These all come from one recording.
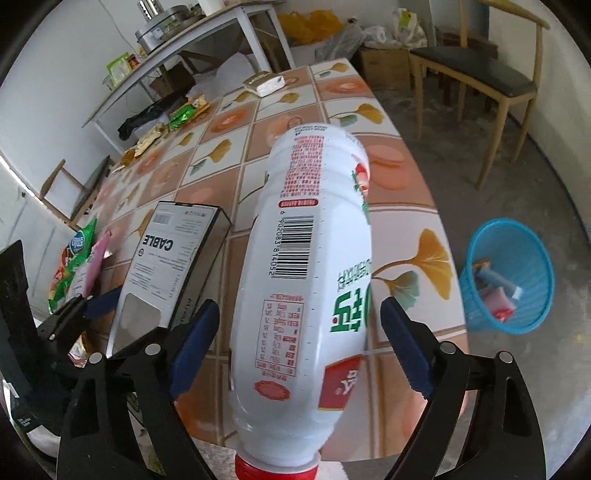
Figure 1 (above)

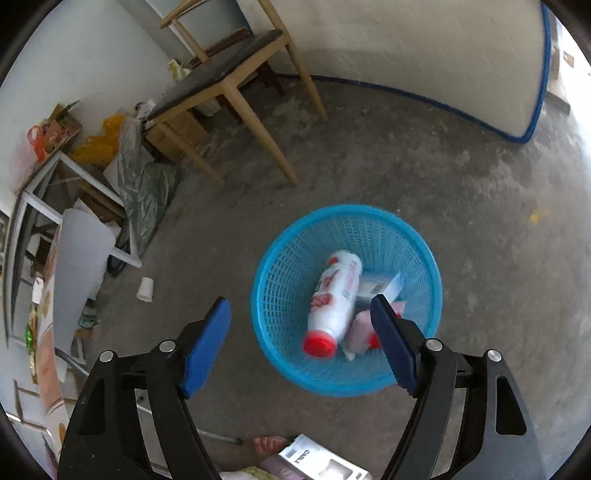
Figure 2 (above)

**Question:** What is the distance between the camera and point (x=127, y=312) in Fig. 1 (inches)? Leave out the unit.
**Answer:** 5.5

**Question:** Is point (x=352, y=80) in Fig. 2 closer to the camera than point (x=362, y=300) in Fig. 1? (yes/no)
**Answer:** no

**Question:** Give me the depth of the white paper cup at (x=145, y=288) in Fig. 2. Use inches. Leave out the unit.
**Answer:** 30.6

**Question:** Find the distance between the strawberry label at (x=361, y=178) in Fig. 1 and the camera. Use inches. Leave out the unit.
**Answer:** 4.4

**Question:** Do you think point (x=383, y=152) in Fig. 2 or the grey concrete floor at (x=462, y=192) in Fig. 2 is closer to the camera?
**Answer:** grey concrete floor at (x=462, y=192) in Fig. 2

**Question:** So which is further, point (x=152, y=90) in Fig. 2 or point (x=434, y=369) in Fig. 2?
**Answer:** point (x=152, y=90) in Fig. 2

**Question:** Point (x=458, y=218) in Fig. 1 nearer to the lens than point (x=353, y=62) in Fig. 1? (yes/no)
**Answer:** yes

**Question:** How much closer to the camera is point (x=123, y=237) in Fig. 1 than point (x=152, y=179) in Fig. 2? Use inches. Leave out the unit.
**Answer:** 26.7

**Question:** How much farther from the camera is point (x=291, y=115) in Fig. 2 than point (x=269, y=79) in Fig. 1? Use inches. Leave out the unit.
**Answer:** 24.9

